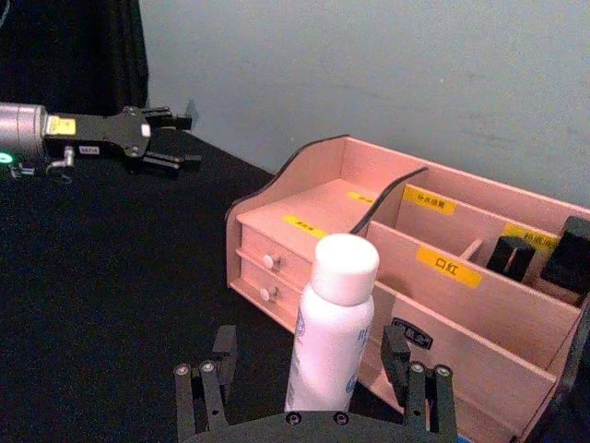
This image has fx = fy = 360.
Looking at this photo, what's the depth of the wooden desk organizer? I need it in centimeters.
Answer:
34.2
